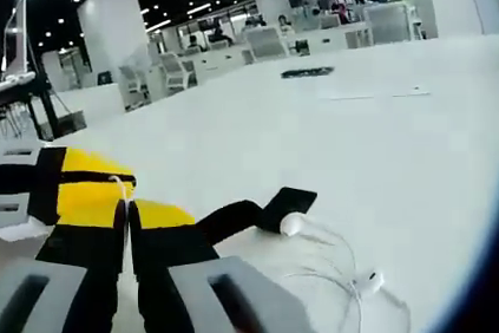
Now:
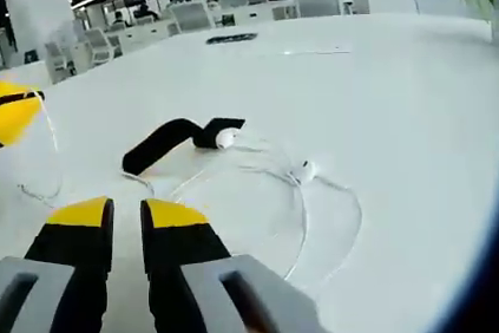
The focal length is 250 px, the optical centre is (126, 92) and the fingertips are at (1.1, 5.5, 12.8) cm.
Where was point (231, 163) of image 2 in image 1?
[293, 261]
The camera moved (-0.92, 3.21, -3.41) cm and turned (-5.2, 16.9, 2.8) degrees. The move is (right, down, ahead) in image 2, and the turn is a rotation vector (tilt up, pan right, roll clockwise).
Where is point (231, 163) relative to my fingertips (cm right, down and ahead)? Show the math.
Same point in image 1: (293, 261)
Lens distortion: too large to triangulate
Depth by eye ≈ 16.7 cm
Right of the camera ≈ 7.7 cm
Down from the camera ≈ 5.2 cm
From the fingertips = (right, down, depth) − fingertips = (7.7, 5.2, 16.7) − (1.1, 5.5, 12.8) = (6.6, -0.3, 3.9) cm
Would the fingertips close on that exact spot? no
